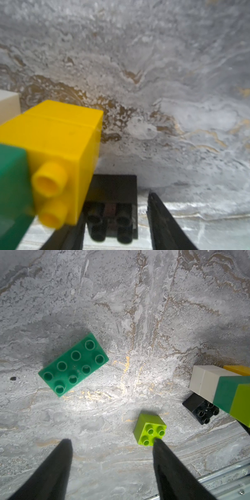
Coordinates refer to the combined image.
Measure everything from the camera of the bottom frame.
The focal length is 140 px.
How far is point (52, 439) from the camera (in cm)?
17.7
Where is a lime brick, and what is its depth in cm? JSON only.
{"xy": [150, 429], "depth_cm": 17.4}
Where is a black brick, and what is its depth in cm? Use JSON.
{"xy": [201, 409], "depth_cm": 18.4}
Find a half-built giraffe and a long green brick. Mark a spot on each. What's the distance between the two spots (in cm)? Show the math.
Half-built giraffe: at (227, 390), depth: about 14.3 cm
Long green brick: at (73, 364), depth: about 13.7 cm
Gap across the image: about 15.7 cm
Depth gap = 14.3 - 13.7 = 0.6 cm
Distance = sqrt(gap across the image^2 + depth gap^2) = sqrt(15.7^2 + 0.6^2) = 15.7 cm
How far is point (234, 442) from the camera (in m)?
0.248
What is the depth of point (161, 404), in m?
0.194
